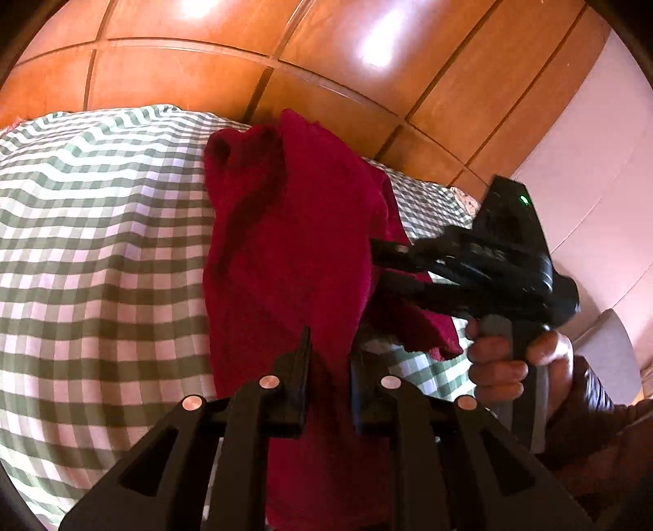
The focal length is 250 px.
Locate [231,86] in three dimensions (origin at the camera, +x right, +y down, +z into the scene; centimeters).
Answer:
(-19.0, -38.0, 37.6)

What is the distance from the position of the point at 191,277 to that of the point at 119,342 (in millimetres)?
75

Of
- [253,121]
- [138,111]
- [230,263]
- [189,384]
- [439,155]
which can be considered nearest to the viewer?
[189,384]

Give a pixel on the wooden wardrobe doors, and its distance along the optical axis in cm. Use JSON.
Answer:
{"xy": [229, 82], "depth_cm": 36.6}

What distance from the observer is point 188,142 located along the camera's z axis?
26.8 centimetres

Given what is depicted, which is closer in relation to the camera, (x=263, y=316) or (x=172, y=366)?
(x=172, y=366)

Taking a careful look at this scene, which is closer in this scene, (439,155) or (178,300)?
(178,300)

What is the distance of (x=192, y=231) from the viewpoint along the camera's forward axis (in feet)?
0.640

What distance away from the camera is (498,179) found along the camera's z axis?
16.4cm

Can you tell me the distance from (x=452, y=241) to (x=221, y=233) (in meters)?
0.170

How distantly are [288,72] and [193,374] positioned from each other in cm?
54.4

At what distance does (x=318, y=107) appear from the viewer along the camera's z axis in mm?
481

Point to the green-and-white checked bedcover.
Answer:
(82, 229)

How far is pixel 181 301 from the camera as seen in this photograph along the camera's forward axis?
0.509ft

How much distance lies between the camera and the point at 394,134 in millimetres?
597

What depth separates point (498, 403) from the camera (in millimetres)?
117

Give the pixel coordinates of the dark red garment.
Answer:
[286,229]

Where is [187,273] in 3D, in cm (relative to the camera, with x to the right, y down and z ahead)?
(-10.4, -0.1, 17.0)

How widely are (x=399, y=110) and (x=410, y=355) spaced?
60.2 cm

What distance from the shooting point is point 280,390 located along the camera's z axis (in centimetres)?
7.5
